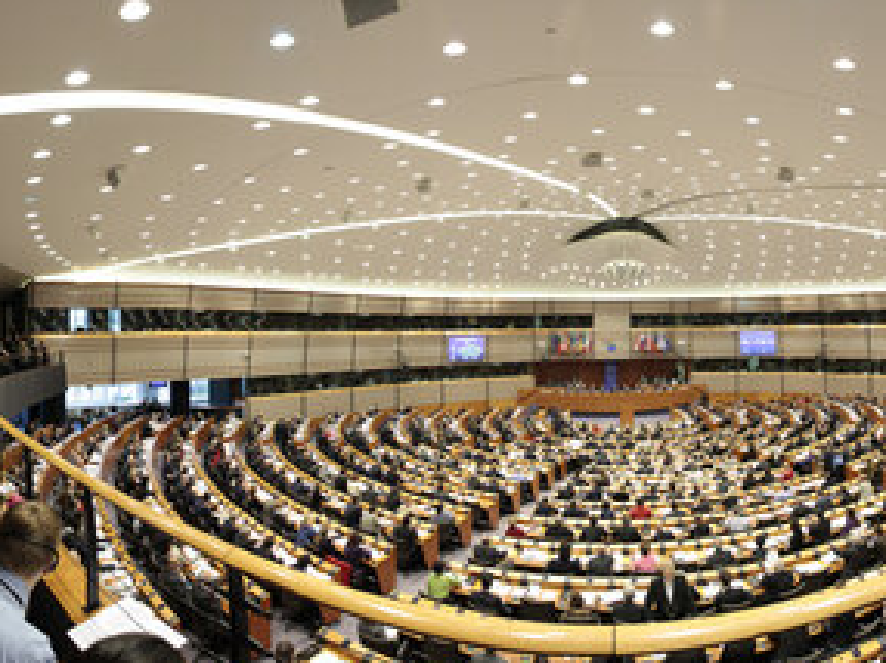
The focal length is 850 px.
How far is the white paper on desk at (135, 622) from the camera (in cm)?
242.2
